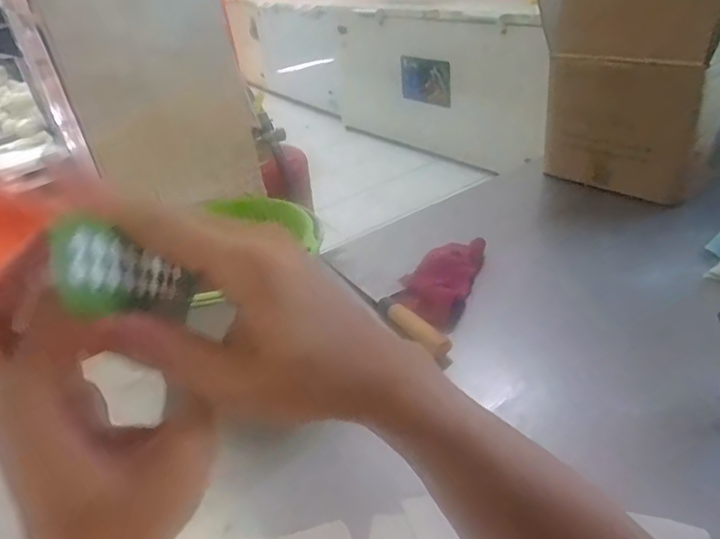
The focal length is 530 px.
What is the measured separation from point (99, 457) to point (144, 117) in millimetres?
557

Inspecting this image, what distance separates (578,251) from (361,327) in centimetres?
65.0

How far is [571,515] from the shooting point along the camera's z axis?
0.27 m

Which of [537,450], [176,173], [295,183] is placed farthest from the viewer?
[295,183]

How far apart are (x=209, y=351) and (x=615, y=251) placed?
0.72 metres

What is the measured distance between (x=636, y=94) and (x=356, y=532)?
811mm

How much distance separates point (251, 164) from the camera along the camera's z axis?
2.467 ft

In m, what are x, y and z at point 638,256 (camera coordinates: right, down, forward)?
(0.405, -0.019, 0.768)

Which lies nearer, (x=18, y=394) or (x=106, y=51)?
(x=18, y=394)

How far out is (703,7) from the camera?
73.4 centimetres

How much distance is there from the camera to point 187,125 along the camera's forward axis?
0.69 metres

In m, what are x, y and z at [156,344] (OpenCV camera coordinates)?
(-0.078, 0.029, 0.202)

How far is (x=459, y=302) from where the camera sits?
69.8 centimetres

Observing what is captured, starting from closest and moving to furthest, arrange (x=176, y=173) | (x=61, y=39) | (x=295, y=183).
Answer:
(x=61, y=39) → (x=176, y=173) → (x=295, y=183)

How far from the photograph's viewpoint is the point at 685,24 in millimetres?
806

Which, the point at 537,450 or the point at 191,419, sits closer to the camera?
the point at 191,419

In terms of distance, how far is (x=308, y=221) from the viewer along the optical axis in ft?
2.19

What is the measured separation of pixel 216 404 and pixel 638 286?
0.71 metres

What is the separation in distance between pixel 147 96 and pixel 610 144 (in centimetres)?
78.7

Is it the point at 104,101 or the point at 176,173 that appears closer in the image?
the point at 104,101

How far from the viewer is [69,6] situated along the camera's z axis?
0.57 m

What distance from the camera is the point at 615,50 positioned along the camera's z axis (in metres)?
1.05

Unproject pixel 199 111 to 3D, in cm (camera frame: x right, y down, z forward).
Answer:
(-21.1, -20.7, 69.1)
